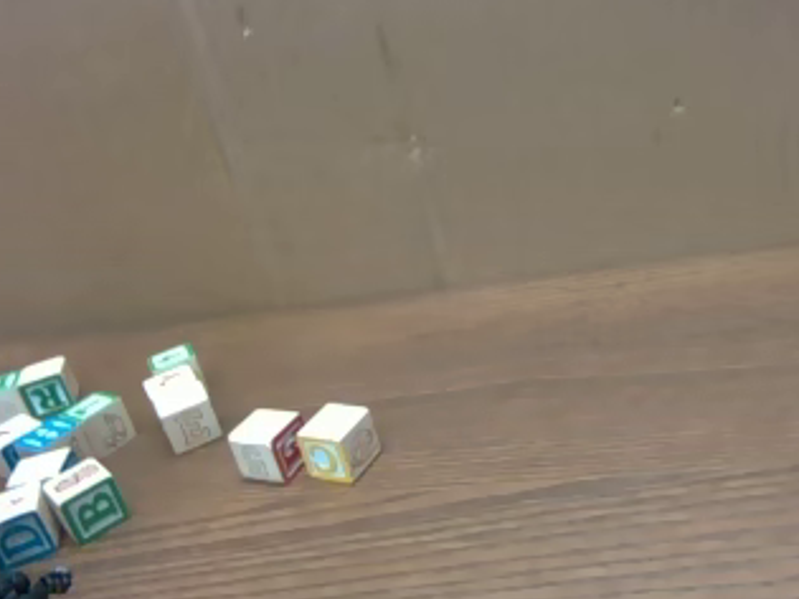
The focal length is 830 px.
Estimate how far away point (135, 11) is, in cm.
59.3
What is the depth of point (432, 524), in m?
0.399
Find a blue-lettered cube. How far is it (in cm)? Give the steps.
Position in the image: (16, 513)
Edge pixels: (4, 491), (29, 559)
Apparent span = √((29 − 4)² + (559 − 491)²) = 72 px
Real span ≈ 4.0 cm
Distance from the camera = focal length × real span / apparent span = 830 × 4.0 / 72 = 46.1 cm
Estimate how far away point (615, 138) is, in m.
0.582
